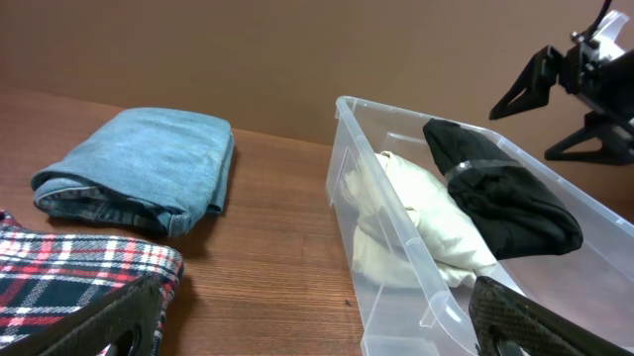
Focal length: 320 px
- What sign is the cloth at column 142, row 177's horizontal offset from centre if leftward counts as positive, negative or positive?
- positive
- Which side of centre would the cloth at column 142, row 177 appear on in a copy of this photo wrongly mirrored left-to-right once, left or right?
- right
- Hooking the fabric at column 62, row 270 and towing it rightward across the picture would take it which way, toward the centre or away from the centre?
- toward the centre
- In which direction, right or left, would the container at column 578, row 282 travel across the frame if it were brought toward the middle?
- left
